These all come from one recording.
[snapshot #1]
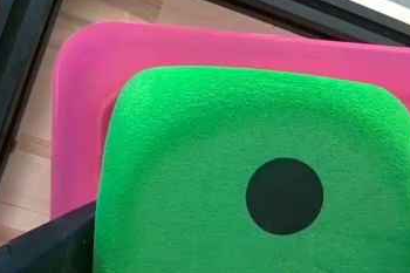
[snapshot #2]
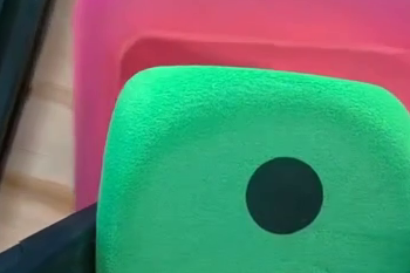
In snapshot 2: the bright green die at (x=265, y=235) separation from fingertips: 27 millimetres
